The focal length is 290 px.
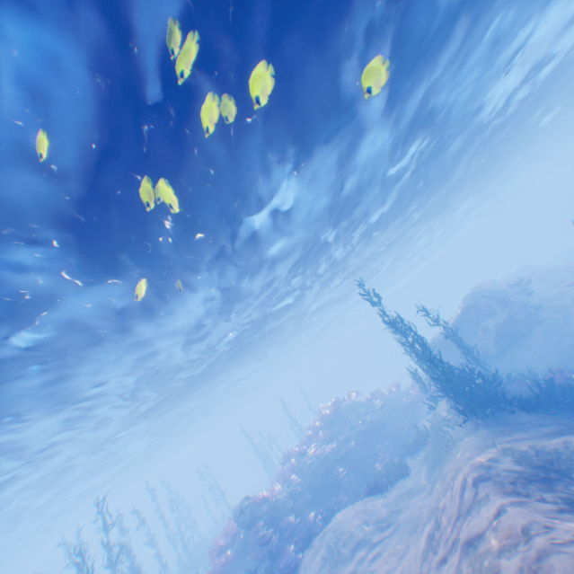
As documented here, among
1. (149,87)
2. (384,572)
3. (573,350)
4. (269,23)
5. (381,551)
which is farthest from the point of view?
(573,350)

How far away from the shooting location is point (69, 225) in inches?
291

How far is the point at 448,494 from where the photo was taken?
6.89 metres

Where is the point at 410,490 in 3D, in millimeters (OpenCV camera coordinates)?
(5195, 8518, 12058)

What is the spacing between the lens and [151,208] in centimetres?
555

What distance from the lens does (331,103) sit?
9.43 metres

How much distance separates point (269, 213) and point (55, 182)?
7.33 m

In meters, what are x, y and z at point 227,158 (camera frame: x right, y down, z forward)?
(-1.79, -3.88, 8.69)

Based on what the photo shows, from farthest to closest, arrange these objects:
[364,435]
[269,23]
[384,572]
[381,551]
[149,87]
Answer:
[364,435], [381,551], [384,572], [269,23], [149,87]

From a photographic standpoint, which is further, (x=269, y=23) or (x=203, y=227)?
(x=203, y=227)

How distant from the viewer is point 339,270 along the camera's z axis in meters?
25.6

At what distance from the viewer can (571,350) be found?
48.6 feet

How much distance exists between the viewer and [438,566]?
5.51 m

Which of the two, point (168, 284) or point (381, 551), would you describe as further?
point (168, 284)

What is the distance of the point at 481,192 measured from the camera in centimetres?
3617

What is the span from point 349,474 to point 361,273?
64.7 feet

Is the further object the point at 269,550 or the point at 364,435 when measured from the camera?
the point at 364,435

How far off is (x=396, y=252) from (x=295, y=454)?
24.3 meters

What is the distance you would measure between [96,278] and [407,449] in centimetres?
1793

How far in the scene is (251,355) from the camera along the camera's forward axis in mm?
30904

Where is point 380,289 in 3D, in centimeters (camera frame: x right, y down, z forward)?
(1648, 49, 5073)

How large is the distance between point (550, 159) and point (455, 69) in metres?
55.2

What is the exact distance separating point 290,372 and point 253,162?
2601 inches
